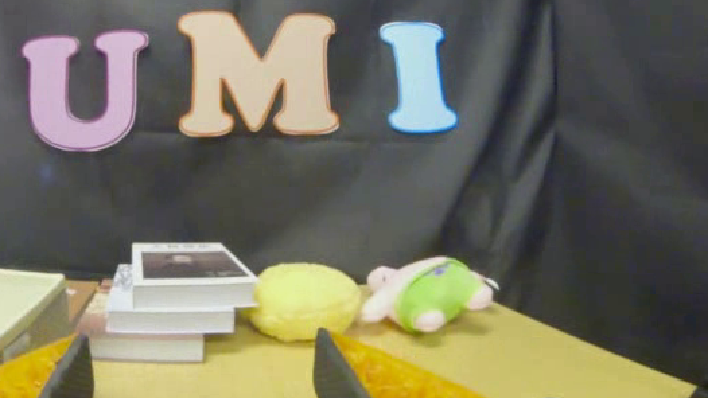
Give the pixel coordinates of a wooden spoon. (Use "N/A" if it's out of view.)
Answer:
N/A
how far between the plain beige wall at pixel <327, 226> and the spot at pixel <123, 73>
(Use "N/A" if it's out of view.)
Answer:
N/A
